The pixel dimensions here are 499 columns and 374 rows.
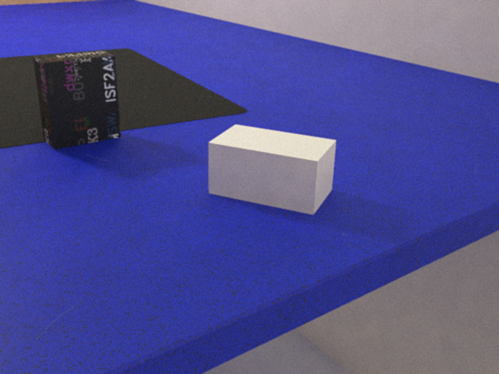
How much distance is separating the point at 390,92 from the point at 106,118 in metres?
0.396

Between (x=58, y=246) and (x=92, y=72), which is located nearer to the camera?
(x=58, y=246)

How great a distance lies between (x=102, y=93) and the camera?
1.799ft

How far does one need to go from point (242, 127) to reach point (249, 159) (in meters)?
0.054

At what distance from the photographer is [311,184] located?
1.383 feet

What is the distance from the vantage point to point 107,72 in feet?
1.783

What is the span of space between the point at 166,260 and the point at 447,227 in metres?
0.207

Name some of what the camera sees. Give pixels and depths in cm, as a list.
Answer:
- block (271, 167): 43.0 cm

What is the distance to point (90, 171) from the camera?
498 millimetres

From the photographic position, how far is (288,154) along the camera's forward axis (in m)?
0.424

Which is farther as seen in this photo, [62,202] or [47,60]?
[47,60]

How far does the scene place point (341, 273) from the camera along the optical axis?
360 millimetres

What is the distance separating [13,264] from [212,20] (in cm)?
107.8

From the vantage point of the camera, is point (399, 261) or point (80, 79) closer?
point (399, 261)

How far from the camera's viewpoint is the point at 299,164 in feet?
1.376

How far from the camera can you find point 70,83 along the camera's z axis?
52.7 centimetres

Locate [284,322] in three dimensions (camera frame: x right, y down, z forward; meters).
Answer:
(0.021, 0.081, 0.341)

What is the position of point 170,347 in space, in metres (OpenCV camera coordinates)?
(-0.040, 0.082, 0.292)
